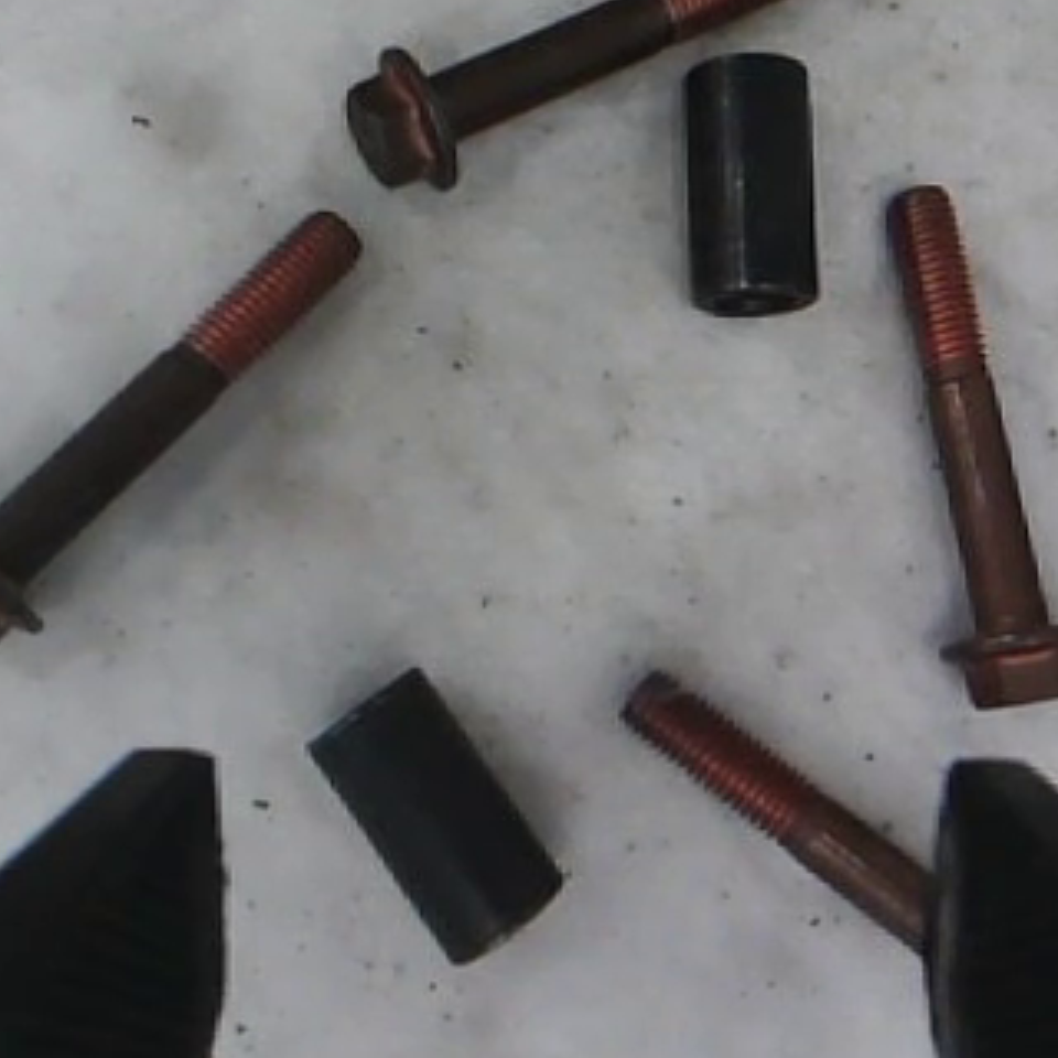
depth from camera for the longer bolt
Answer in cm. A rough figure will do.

21 centimetres

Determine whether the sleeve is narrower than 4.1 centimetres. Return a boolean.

true

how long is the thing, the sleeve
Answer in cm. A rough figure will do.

3 centimetres

